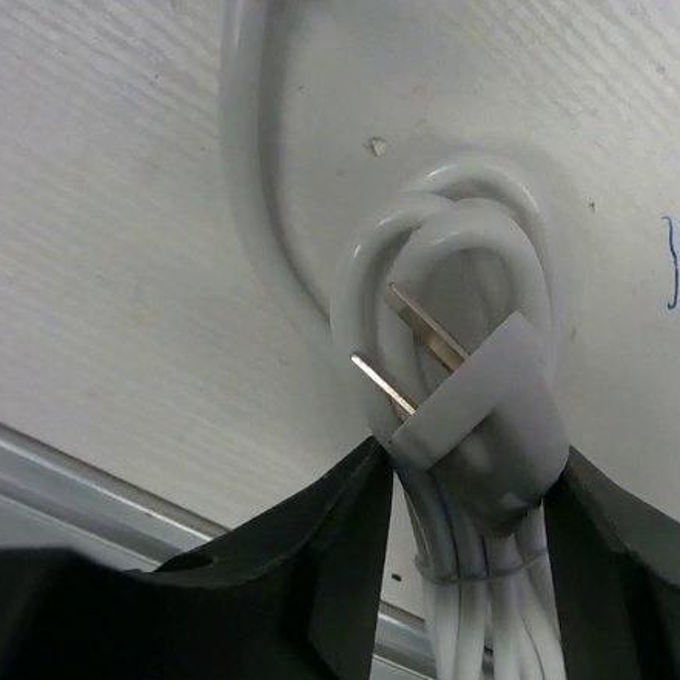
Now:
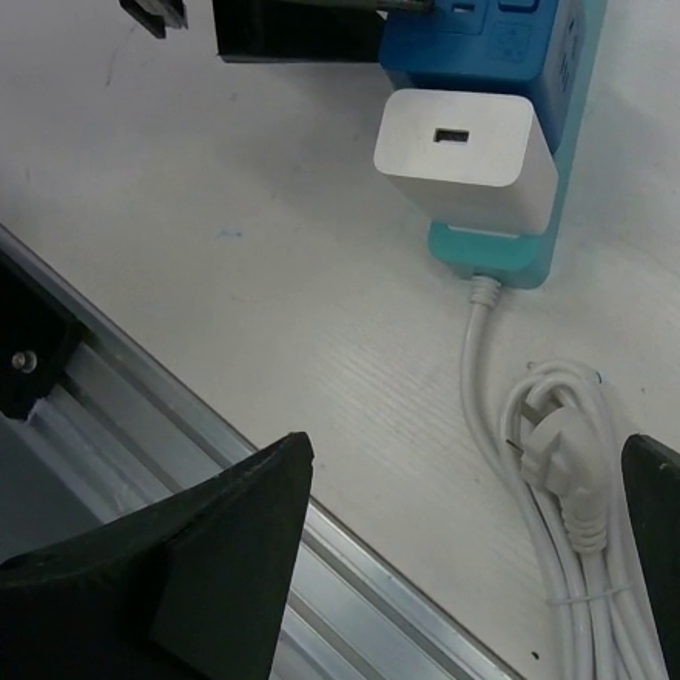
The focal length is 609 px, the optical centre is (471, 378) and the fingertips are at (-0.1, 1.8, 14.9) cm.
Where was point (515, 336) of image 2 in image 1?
[336, 75]
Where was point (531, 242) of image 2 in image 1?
out of view
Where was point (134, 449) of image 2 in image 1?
out of view
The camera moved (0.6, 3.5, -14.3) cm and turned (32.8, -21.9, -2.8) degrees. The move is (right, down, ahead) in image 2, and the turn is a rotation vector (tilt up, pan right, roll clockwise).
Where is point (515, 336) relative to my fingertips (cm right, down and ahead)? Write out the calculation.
In image 1: (336, 75)
Lens distortion: small
With the camera's turn undone = (336, 75) rotated by (-32.8, 21.9, 2.8) degrees = (585, 450)
Shift in y = 450 - 336 = 114 px
Pixels from centre = 450 - 378 = 72 px
Depth = (focal length * move down - pixels from centre * move ahead) / shift = (609 * 3.5 - 72 * (-14.3)) / 114 = (2131.5 - (-1029.6)) / 114 = 3161.1 / 114 = 27.7 cm
Right of the camera = (x - centre x) * depth / focal length = (515 - 471) * 27.7 / 609 = 2.0 cm
Down from the camera = (y - centre y) * depth / focal length = (336 - 378) * 27.7 / 609 = -1.9 cm
Offset = (right, down, depth) - fingertips = (2.0, -1.9, 27.7) - (-0.1, 1.8, 14.9) = (2.1, -3.7, 12.8) cm
Between the fingers? no
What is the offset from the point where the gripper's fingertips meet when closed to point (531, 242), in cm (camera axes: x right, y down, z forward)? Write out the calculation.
In image 1: out of view, so can't triangulate
Estimated depth ≈ 24.9 cm
Right of the camera = (x - centre x) * depth / focal length = (531 - 471) * 24.9 / 609 = 2.5 cm
Down from the camera = (y - centre y) * depth / focal length = (242 - 378) * 24.9 / 609 = -5.6 cm
Offset = (right, down, depth) - fingertips = (2.5, -5.6, 24.9) - (-0.1, 1.8, 14.9) = (2.6, -7.4, 10.0) cm
Between the fingers? no
